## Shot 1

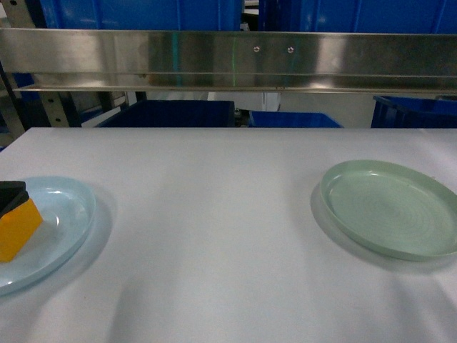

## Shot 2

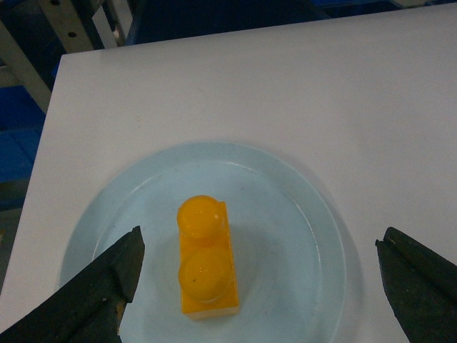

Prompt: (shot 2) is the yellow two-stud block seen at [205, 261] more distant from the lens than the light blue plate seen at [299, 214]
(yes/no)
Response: no

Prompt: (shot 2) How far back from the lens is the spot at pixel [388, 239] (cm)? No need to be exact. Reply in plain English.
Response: 9 cm or so.

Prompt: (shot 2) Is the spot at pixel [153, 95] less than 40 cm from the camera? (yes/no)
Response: yes

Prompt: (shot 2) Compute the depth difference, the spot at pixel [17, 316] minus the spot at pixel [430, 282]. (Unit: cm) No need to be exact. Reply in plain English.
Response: by 11 cm

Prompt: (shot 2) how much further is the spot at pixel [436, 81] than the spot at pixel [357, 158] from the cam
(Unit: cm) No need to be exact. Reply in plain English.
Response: About 6 cm further away.

